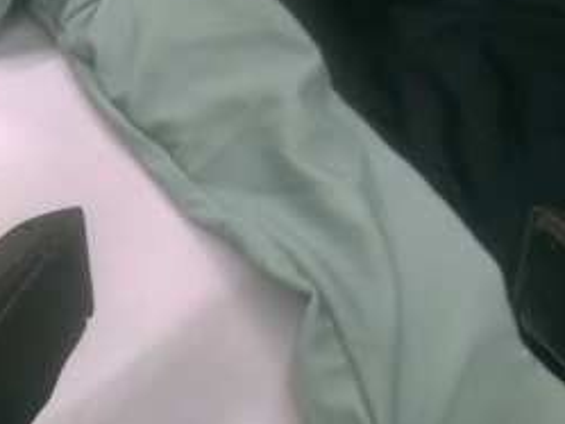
depth at the green side panel @ (361, 268) (mm) ... 139
measured depth of the spot at (66, 202) (mm) ... 159
depth reading for the spot at (82, 125) (mm) ... 176
depth reading for the spot at (441, 241) (mm) ... 157
the spot at (557, 277) range from camera (mm) ... 83
the spot at (296, 105) depth from viewpoint (mm) ... 159
viewer distance to the spot at (221, 379) (mm) ... 140
